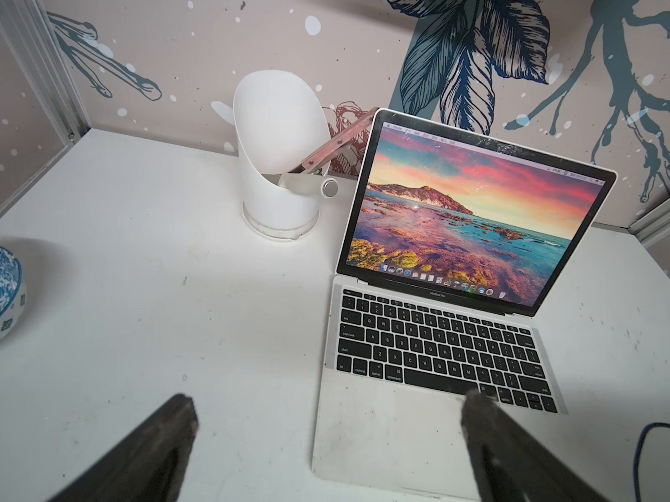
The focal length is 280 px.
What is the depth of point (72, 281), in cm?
32.4
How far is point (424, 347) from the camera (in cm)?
35.8
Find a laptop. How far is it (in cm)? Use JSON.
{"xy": [473, 215], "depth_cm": 35.5}
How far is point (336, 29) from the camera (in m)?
0.420
